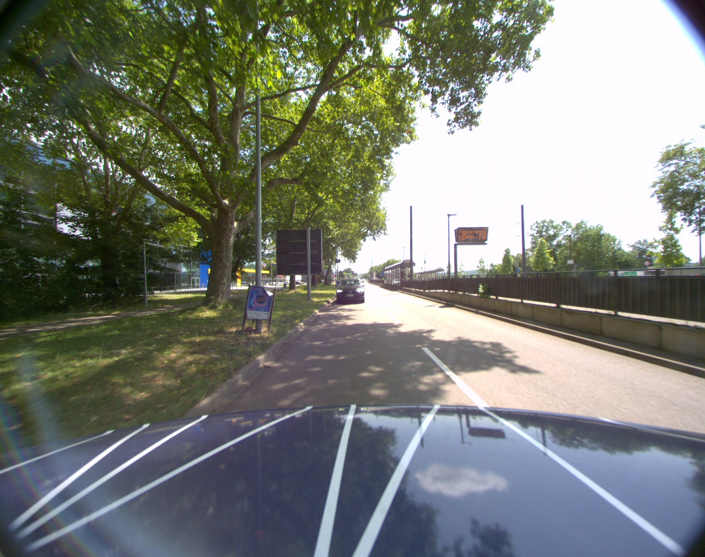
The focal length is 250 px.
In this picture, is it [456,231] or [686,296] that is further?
[456,231]

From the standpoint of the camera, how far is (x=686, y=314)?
12.9 feet

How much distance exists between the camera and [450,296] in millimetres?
13618

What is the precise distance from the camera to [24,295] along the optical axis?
11904 millimetres

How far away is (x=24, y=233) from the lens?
13.3 metres

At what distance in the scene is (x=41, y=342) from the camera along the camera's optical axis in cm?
694

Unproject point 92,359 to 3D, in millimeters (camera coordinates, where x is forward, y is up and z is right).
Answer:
(4632, -1455, -4885)

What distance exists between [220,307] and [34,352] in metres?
4.68

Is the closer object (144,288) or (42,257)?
(42,257)

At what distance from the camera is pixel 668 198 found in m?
20.4

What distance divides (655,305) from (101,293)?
26.2 m

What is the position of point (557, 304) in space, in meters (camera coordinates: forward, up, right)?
(6.53, -0.61, 5.39)

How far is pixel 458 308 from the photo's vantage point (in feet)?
38.2

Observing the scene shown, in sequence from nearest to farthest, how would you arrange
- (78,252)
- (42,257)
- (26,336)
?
(26,336)
(42,257)
(78,252)

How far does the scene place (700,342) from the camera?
3.79 meters

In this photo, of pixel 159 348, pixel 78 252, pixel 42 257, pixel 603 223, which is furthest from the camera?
pixel 603 223

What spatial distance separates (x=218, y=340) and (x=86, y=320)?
38.8ft

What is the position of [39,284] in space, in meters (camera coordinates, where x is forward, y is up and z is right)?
(12.10, -0.13, -15.36)

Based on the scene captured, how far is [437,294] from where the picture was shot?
15.8 metres

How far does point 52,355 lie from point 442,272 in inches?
2061

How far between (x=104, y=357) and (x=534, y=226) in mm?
78394

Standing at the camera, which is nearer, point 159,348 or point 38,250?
point 159,348

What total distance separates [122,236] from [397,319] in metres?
19.8
